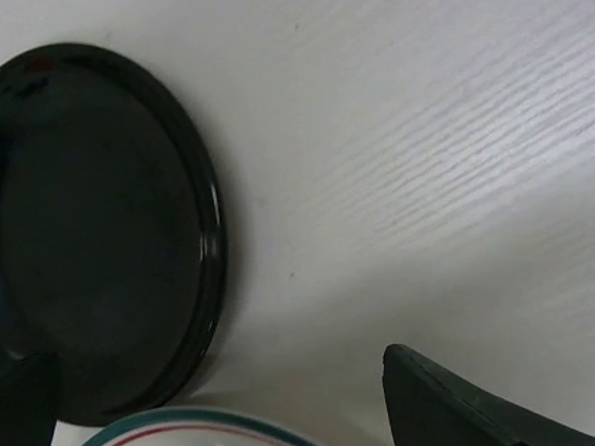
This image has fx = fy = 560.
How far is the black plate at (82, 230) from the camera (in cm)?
21.3
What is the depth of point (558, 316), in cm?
15.9
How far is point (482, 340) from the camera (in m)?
0.17
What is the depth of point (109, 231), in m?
0.22
